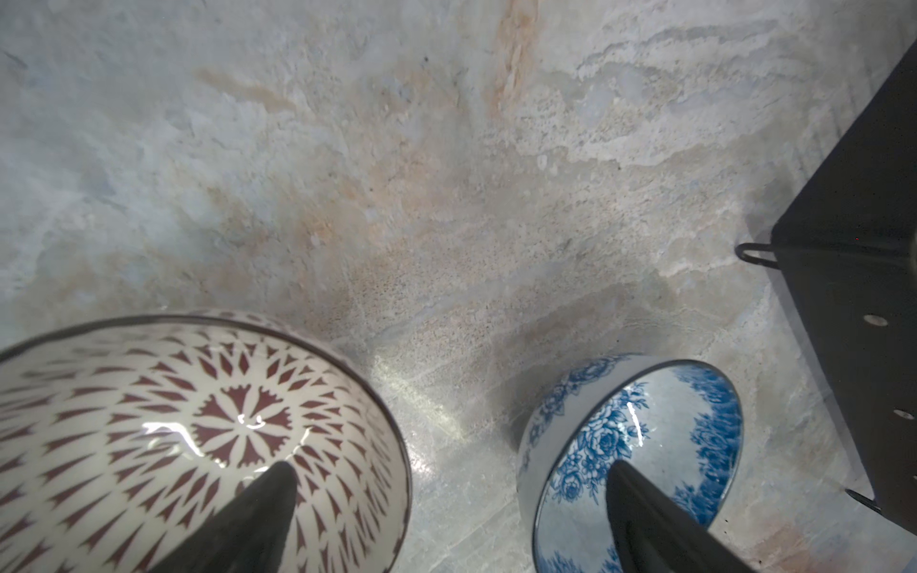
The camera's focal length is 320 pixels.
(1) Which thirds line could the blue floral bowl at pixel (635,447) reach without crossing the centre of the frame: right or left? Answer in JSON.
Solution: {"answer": "right"}
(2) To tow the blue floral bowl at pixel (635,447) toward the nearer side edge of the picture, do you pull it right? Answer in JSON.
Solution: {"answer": "yes"}
